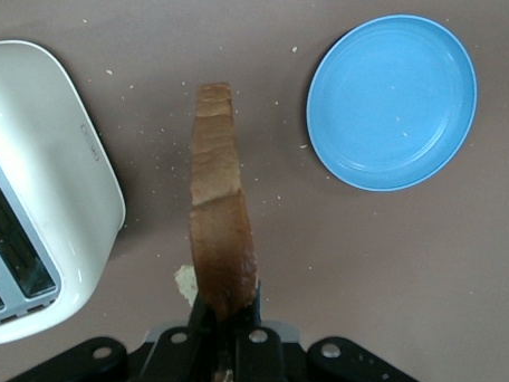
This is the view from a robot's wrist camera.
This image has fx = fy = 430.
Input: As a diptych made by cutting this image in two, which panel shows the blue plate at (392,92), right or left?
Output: right
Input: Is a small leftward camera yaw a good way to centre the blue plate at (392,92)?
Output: no
